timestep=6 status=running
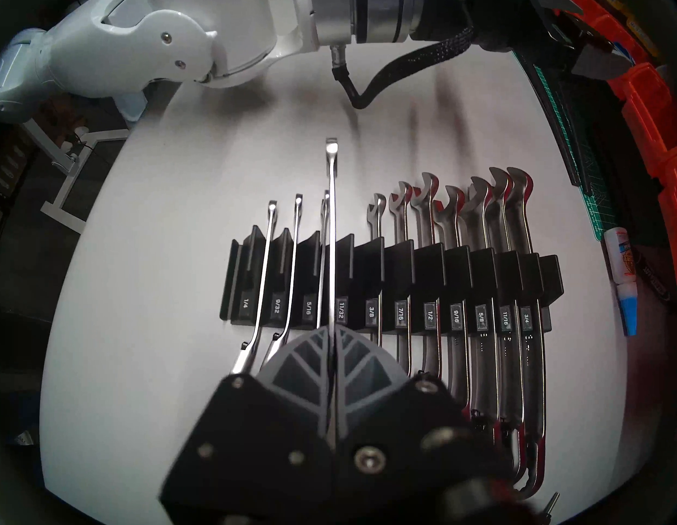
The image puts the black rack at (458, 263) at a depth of 6.4 inches.
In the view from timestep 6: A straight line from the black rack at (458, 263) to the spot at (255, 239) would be 4.8 inches long.
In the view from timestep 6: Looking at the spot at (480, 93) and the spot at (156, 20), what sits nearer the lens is the spot at (156, 20).
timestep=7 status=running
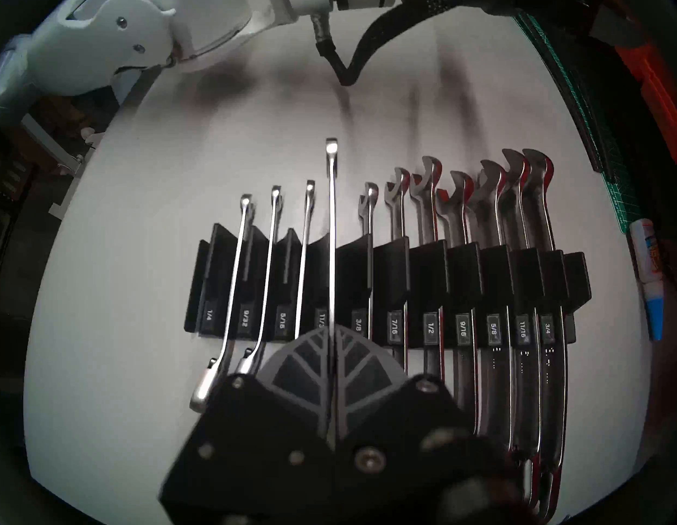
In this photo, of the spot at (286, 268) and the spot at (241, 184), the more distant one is the spot at (241, 184).
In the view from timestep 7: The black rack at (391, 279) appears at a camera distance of 5.2 inches.
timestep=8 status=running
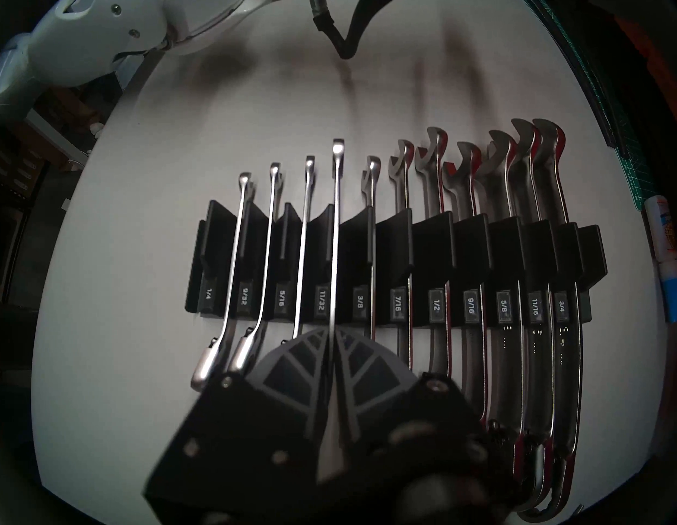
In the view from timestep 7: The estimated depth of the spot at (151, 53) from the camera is 4.6 inches.
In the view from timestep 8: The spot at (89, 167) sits 6.6 inches from the camera.
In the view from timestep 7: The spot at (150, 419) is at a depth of 5.0 inches.
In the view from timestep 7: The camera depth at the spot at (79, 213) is 6.2 inches.
